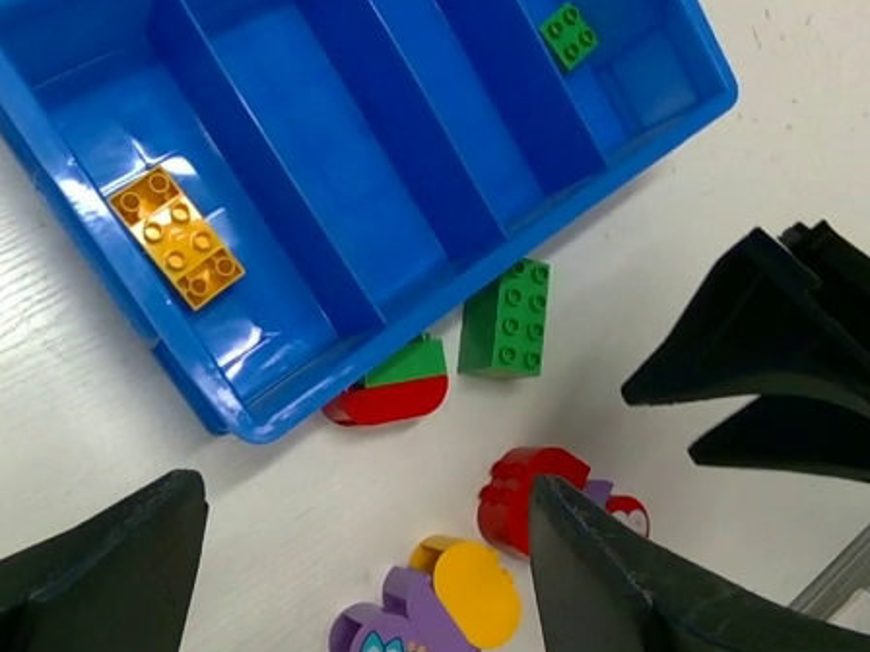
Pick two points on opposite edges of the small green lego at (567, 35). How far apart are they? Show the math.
Actual span: about 3.5 cm
Endpoints: (551, 11), (583, 60)
Span in the image = sqrt((583 - 551)^2 + (60 - 11)^2) = 59 px
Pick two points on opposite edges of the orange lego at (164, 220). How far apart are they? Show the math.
Actual span: about 6.5 cm
Endpoints: (133, 180), (221, 294)
Span in the image = sqrt((221 - 133)^2 + (294 - 180)^2) = 144 px
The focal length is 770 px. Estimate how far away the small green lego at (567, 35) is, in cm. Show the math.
Depth = focal length * actual span / span in the image = 770 * 3.5 / 59 = 45.7 cm
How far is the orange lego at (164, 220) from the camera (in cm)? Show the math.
Depth = focal length * actual span / span in the image = 770 * 6.5 / 144 = 34.8 cm
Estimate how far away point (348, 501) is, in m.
0.412
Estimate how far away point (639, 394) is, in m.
0.321
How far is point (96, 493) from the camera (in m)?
0.360
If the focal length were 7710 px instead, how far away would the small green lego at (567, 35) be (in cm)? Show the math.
Depth = focal length * actual span / span in the image = 7710 * 3.5 / 59 = 457.4 cm
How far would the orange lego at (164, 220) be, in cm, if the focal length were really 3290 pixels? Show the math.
Depth = focal length * actual span / span in the image = 3290 * 6.5 / 144 = 148.5 cm
